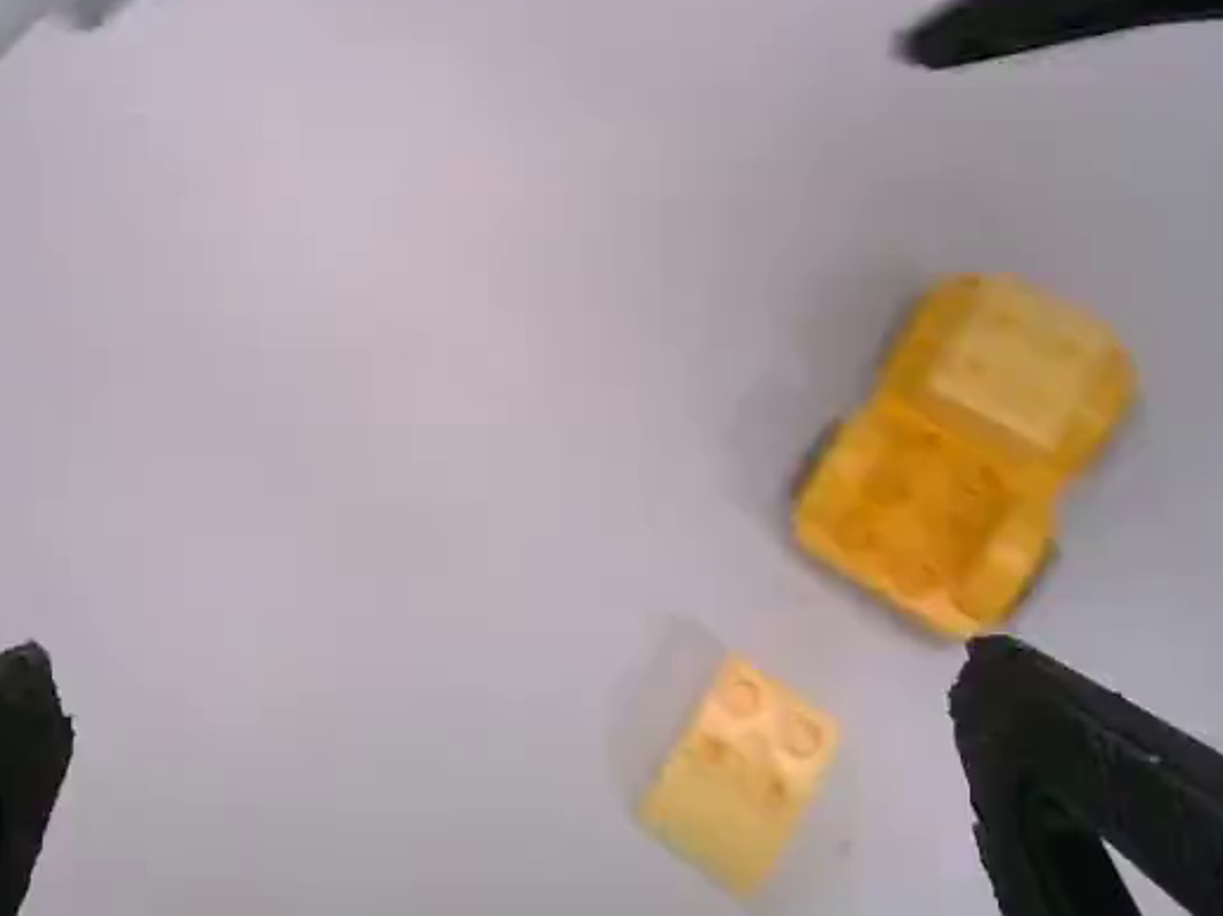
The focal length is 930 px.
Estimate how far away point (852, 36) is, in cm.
32.9
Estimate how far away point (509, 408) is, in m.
0.292
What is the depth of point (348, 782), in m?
0.254
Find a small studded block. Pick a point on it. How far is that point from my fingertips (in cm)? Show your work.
Where the fingertips would meet: at (512, 692), depth ≈ 9.5 cm
Small studded block: at (746, 775), depth ≈ 21.9 cm
Forward = object depth - fingertip depth = 21.9 - 9.5 = 12.4 cm
Right of the fingertips ≈ 5.7 cm
Down from the fingertips ≈ 6.5 cm
Total distance = √(forward² + right² + down²) = √(12.4² + 5.7² + 6.5²) = 15.1 cm
